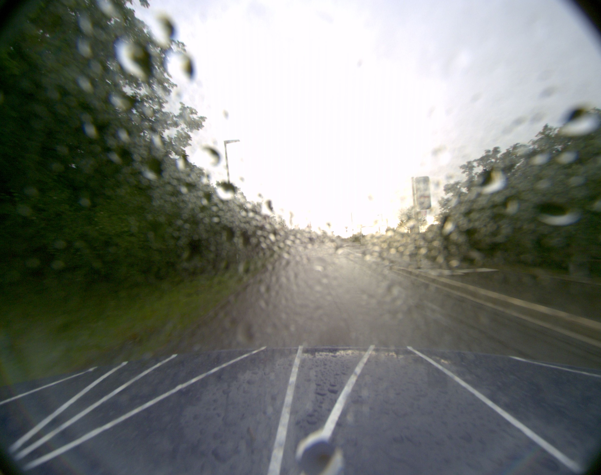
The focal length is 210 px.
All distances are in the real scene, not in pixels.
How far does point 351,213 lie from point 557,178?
3317 cm

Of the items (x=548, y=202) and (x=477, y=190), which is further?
(x=477, y=190)

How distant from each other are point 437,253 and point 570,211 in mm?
6755

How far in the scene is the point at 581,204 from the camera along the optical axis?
5.74 metres

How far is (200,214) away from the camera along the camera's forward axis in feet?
27.6

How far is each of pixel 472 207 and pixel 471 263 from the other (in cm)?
227

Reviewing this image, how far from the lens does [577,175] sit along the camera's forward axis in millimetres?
6985

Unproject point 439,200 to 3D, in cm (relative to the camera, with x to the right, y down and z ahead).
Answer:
(790, -227, 1207)

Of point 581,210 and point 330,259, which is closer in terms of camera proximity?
point 581,210

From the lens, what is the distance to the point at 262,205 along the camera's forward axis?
98.1 ft

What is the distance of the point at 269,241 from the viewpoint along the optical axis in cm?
1866

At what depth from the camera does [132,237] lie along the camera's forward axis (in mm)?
5437

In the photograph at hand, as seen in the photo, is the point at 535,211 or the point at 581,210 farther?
the point at 535,211

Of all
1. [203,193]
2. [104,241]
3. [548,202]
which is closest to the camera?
[104,241]

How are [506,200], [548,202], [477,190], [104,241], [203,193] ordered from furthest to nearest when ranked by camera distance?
1. [203,193]
2. [477,190]
3. [506,200]
4. [548,202]
5. [104,241]

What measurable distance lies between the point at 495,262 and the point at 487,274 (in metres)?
0.71

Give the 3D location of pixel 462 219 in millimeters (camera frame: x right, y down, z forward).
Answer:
(6394, -803, 8394)

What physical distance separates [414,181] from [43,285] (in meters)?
11.7

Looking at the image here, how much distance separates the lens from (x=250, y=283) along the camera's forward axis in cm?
746

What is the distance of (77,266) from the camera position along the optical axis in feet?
17.2

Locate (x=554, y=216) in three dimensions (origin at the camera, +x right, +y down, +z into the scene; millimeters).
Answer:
(7493, -688, 6257)

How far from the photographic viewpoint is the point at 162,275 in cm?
855

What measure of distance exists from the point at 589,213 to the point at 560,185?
4.40 feet
